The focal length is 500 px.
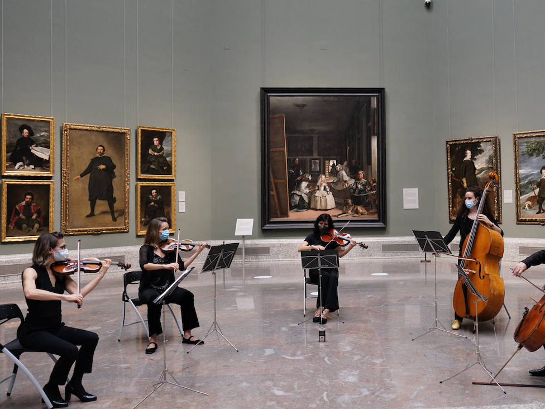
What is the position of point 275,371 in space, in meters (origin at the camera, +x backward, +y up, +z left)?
(-5.09, -1.68, -0.04)

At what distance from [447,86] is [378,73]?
6.65 feet

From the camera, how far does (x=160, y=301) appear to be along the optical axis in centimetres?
583

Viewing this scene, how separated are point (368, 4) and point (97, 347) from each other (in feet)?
40.1

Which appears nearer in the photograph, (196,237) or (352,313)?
(352,313)

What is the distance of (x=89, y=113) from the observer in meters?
12.4

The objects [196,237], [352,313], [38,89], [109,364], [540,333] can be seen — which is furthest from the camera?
[196,237]

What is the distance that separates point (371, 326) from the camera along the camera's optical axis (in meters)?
6.74

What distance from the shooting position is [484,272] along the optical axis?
5912 mm

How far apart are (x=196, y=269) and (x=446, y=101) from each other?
27.8ft

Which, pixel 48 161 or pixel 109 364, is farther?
pixel 48 161

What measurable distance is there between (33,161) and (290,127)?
21.4 ft

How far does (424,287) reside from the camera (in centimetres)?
955

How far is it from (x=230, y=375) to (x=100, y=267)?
165cm

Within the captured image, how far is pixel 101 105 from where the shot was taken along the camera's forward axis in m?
12.6

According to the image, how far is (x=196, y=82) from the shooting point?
1411 centimetres

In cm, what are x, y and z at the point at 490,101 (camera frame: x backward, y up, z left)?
(-1328, 283, -600)

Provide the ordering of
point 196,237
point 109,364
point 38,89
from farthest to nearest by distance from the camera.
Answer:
point 196,237 > point 38,89 > point 109,364

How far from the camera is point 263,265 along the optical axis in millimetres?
13448

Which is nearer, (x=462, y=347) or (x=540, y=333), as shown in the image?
(x=540, y=333)

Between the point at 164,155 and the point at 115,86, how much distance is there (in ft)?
6.78

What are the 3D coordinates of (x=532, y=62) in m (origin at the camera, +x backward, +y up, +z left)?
(-12.56, 3.71, -6.82)

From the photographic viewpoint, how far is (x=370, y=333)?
6375 mm
